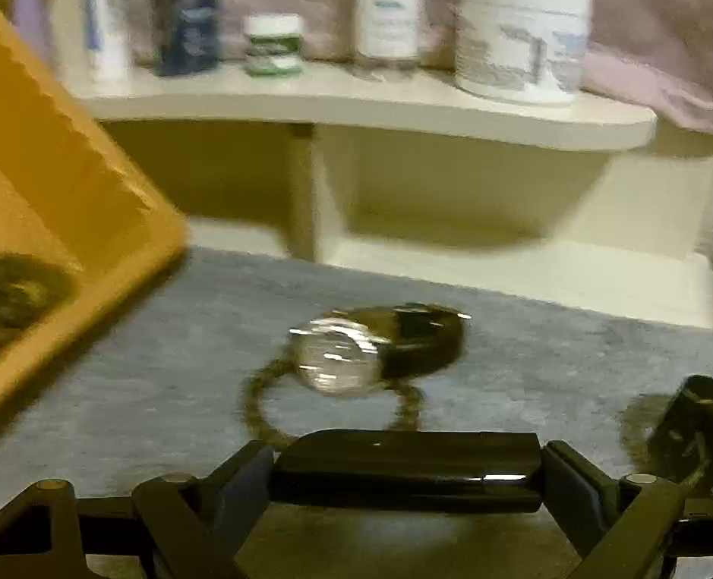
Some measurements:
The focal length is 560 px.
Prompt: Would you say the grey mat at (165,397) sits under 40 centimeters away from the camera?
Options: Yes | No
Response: Yes

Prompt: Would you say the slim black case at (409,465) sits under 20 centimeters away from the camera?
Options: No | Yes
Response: Yes

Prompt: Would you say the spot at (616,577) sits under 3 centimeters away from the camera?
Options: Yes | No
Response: No

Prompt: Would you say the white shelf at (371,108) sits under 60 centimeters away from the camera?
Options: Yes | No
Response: Yes

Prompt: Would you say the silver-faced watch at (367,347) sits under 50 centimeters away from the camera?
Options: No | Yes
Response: Yes

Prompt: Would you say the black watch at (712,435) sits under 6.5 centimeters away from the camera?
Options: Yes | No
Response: No

